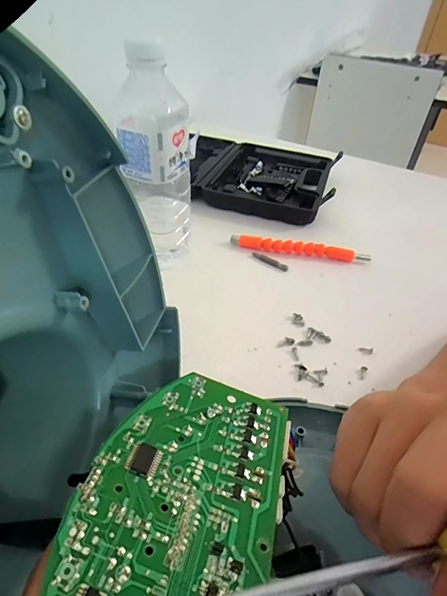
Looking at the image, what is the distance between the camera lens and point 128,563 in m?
0.132

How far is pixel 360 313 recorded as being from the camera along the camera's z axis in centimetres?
38.1

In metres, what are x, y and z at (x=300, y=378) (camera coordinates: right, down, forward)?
(0.066, 0.069, 0.315)

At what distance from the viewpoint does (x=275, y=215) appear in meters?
0.503

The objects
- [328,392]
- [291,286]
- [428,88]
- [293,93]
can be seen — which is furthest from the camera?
[293,93]

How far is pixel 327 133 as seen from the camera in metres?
1.370

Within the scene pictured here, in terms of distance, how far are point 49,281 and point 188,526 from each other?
0.119 m

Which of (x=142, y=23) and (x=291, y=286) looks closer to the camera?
(x=291, y=286)

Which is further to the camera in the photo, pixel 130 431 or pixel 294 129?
pixel 294 129

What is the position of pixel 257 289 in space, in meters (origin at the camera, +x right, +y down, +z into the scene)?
(0.036, -0.009, 0.399)

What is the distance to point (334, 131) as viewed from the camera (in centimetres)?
136.0

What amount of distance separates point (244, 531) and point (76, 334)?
119 mm

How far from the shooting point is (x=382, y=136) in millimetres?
1334

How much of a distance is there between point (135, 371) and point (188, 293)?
0.170 m

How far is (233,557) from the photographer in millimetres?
143

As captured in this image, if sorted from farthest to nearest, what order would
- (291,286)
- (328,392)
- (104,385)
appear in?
(291,286), (328,392), (104,385)

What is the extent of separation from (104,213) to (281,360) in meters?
0.208

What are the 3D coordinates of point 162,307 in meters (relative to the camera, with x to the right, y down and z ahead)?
(-0.037, 0.006, 0.226)

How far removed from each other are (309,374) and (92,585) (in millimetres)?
229

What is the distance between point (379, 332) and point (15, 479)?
0.316m

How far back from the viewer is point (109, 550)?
133 millimetres

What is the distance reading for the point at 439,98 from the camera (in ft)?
3.648

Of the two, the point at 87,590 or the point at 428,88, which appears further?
the point at 428,88
